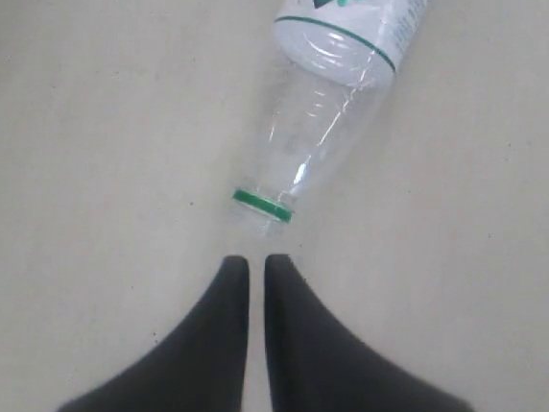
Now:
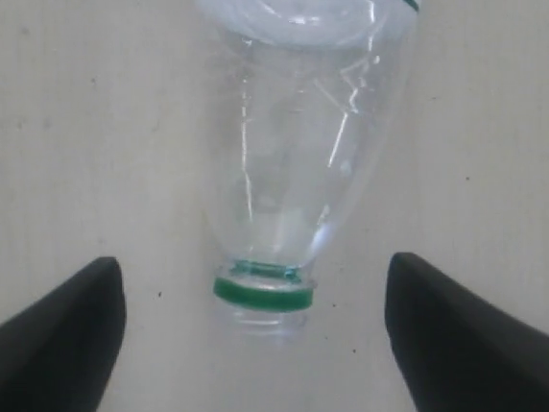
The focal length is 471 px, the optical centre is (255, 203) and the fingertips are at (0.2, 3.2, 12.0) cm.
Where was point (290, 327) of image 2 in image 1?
[272, 228]
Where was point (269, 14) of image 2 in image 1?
[311, 51]
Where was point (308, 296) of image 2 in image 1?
[288, 215]
